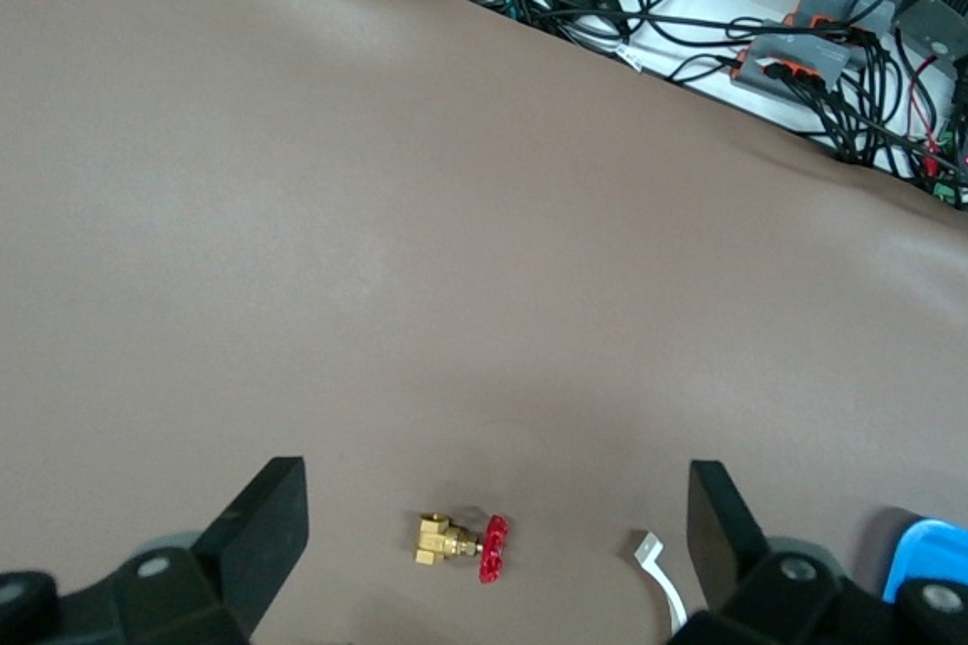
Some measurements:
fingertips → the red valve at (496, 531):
0.393 m
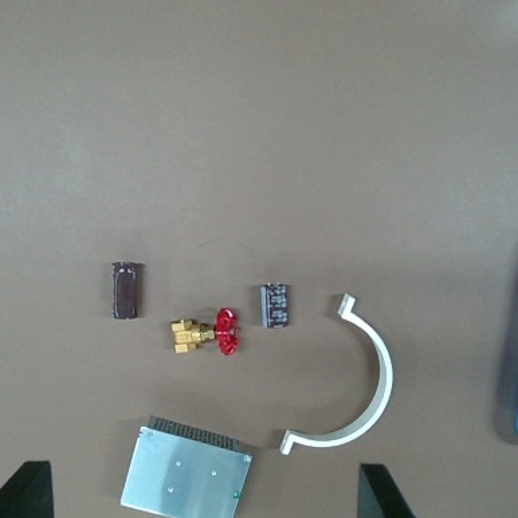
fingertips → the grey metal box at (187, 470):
0.446 m
